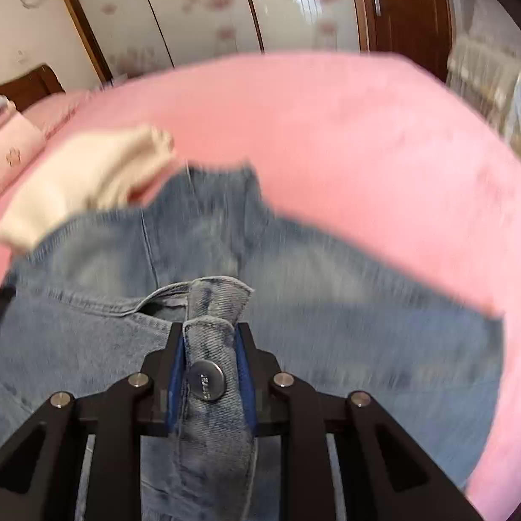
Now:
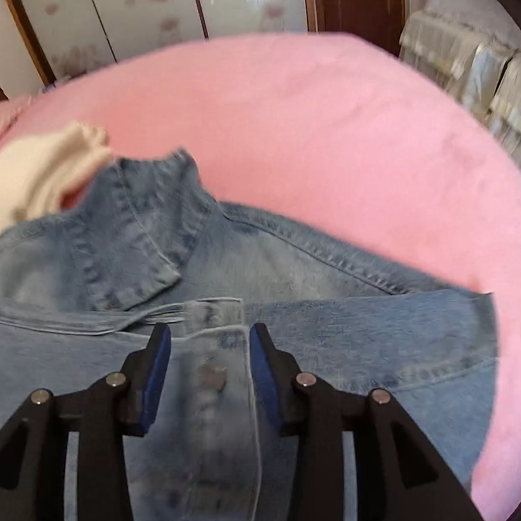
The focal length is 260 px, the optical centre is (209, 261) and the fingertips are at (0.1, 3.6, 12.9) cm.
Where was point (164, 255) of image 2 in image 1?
[227, 253]
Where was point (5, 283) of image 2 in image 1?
[71, 263]
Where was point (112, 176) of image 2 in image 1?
[182, 180]
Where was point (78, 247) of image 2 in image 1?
[148, 239]
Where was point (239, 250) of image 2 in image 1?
[290, 255]
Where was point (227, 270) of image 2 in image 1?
[280, 271]
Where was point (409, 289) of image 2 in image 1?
[428, 303]
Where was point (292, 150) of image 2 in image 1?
[342, 171]
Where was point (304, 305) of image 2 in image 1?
[334, 309]
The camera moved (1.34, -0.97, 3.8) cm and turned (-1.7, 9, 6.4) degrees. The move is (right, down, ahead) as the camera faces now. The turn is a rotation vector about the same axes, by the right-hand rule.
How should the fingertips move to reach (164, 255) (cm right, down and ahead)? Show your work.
Same point in image 1: (227, 253)
Lens distortion: small
With the camera's turn undone = (227, 253) rotated by (1.7, -9, -6.4) degrees = (185, 246)
Shift in x = 185 - 164 = 21 px
Pixels from centre = 185 - 209 = -24 px
Depth = (focal length * move right - pixels from centre * move ahead) / shift = (260 * 1.34 - (-24) * 3.8) / 21 = (348.4 - (-91.2)) / 21 = 439.6 / 21 = 20.9 cm
Right of the camera = (x - centre x) * depth / focal length = (164 - 209) * 20.9 / 260 = -3.6 cm
Down from the camera = (y - centre y) * depth / focal length = (255 - 261) * 20.9 / 260 = -0.5 cm
Offset = (right, down, depth) - fingertips = (-3.6, -0.5, 20.9) - (0.1, 3.6, 12.9) = (-3.7, -4.1, 8.0) cm
If I closed now, would that point be between the fingertips? no
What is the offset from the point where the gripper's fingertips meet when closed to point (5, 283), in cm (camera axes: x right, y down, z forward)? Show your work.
Same point in image 1: (71, 263)
Lens distortion: too large to triangulate
Depth by eye: about 21.9 cm
Right of the camera: about -22.3 cm
Down from the camera: about 2.4 cm
Offset = (right, down, depth) - fingertips = (-22.3, 2.4, 21.9) - (0.1, 3.6, 12.9) = (-22.4, -1.2, 9.0) cm
If I closed now, would that point be between the fingertips? no
